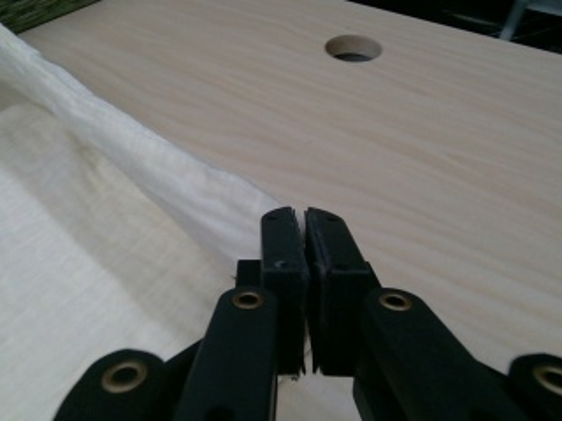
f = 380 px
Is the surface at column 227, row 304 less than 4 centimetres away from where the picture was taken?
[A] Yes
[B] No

[B] No

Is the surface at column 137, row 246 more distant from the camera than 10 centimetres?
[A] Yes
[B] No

[A] Yes

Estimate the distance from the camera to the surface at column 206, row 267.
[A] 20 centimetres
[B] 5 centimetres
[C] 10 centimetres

[A] 20 centimetres

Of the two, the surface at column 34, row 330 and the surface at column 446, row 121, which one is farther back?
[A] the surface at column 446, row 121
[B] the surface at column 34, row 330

[A] the surface at column 446, row 121

